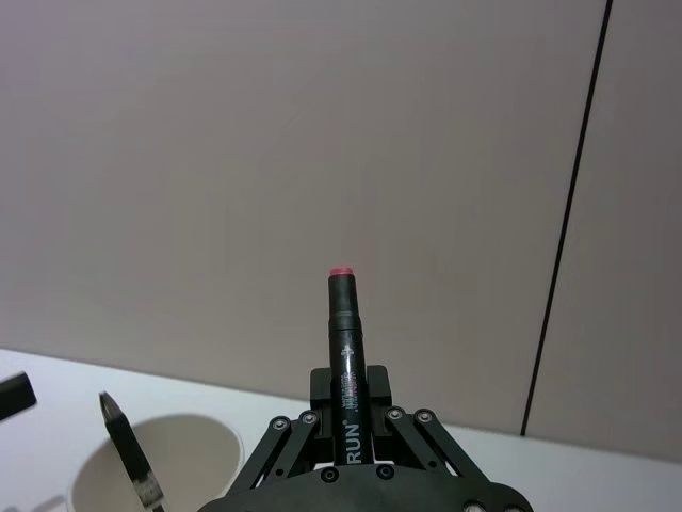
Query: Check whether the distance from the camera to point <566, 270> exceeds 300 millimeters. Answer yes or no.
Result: yes
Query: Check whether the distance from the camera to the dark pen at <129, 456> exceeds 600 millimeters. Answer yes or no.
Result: no
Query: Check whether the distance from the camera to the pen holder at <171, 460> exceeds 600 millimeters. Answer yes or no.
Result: no
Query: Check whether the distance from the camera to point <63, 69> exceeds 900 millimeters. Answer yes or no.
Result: no
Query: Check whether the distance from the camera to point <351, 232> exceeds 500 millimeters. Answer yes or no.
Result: no
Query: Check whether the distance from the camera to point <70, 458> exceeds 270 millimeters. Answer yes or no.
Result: yes
